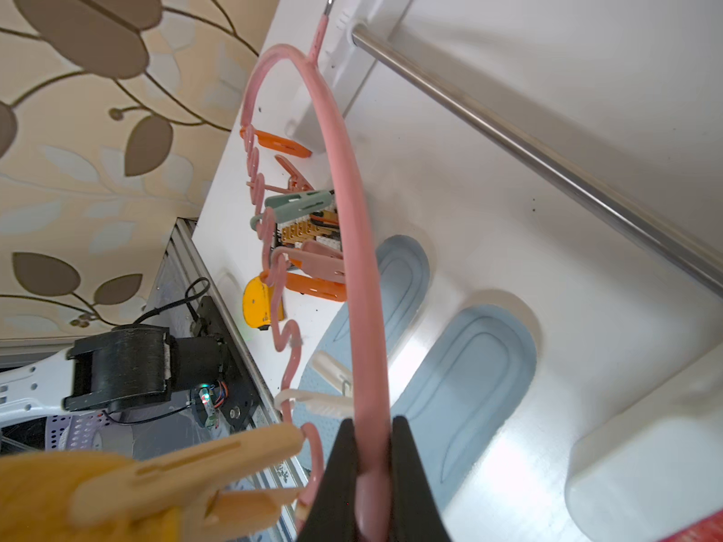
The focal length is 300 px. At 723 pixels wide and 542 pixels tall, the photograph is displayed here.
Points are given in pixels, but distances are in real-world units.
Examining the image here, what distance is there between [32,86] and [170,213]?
0.245 metres

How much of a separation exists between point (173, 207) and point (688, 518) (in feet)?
2.450

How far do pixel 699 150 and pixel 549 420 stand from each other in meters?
0.164

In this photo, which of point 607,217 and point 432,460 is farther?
point 432,460

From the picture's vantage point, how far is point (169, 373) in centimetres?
37.2

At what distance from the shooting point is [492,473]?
0.208 m

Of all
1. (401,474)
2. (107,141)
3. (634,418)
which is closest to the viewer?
(401,474)

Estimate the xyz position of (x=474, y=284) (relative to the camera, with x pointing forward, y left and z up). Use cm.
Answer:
(22.5, -8.5, -0.9)

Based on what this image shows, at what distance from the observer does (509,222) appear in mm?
213

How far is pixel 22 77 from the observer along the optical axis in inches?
16.29

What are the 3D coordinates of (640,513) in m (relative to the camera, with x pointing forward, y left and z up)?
(0.130, -0.122, -0.099)

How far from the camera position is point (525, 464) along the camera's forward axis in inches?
7.71

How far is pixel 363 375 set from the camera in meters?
0.083

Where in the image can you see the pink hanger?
(353, 224)

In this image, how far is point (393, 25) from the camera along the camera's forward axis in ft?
0.984

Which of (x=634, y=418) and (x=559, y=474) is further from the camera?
(x=559, y=474)

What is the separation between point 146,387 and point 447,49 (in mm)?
436

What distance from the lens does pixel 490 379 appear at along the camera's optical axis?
21.1cm
